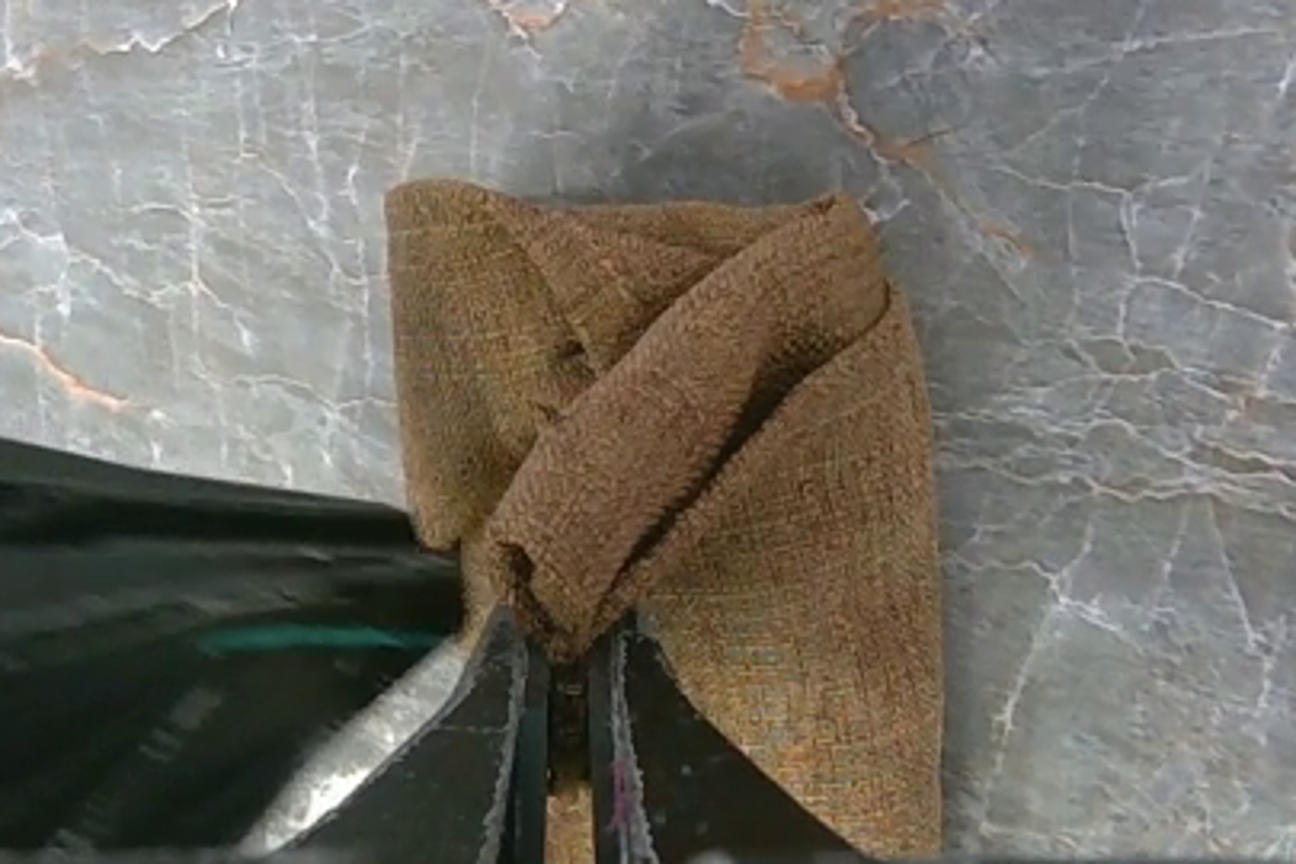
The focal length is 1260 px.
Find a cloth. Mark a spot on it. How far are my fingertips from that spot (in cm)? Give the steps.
Where the fingertips would meet: at (576, 629), depth ≈ 14.9 cm
Cloth: at (667, 417), depth ≈ 13.5 cm
Forward = object depth - fingertip depth = 13.5 - 14.9 = -1.4 cm
Right of the fingertips ≈ 1.0 cm
Down from the fingertips ≈ -2.5 cm
Straight-line distance = sqrt(forward^2 + right^2 + down^2) = sqrt((-1.4)^2 + 1.0^2 + (-2.5)^2) = 3.0 cm
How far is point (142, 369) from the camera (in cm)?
26.7
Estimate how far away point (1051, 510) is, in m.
0.169
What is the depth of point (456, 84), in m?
0.208
